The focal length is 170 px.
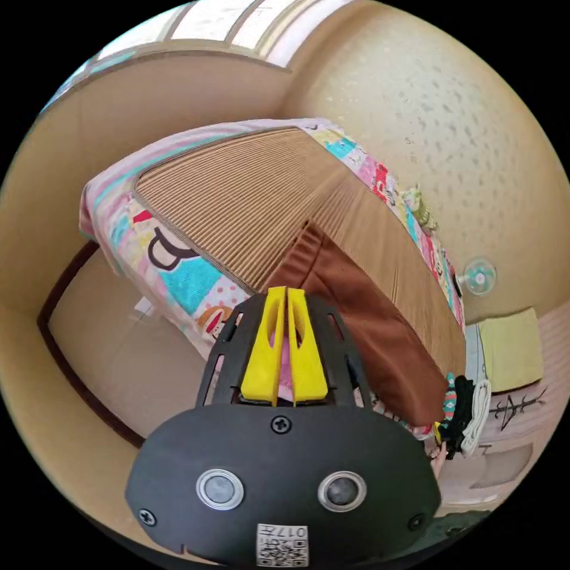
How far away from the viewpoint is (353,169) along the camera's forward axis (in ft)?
2.709

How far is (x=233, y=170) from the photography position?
404 millimetres

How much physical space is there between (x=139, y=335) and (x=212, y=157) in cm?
91.2

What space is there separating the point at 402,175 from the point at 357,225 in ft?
4.356

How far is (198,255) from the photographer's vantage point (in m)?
0.289

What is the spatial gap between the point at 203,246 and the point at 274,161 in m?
0.420

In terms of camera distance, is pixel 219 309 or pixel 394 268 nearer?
pixel 219 309

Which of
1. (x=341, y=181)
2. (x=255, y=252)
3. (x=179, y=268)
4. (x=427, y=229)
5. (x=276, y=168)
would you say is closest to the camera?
(x=179, y=268)

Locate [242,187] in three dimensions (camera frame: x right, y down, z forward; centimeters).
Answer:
(-11.1, -25.1, 39.4)

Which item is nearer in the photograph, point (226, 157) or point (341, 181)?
point (226, 157)

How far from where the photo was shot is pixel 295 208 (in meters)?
0.449

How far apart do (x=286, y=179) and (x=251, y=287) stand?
1.274ft

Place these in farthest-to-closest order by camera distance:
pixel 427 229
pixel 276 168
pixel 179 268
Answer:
pixel 427 229, pixel 276 168, pixel 179 268

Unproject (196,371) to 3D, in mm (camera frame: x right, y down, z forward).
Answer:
(-485, 461, 779)

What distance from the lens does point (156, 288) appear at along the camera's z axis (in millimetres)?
257

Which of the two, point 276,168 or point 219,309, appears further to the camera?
point 276,168

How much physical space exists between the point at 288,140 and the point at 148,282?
77.5 cm

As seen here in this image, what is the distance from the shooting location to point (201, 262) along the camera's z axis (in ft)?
0.939

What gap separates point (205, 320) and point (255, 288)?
10.7 cm

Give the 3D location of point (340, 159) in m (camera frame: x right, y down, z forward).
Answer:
(0.313, -0.725, 0.799)

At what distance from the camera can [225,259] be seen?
0.307 metres

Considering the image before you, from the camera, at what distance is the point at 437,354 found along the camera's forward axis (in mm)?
638

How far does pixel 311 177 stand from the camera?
0.559 metres
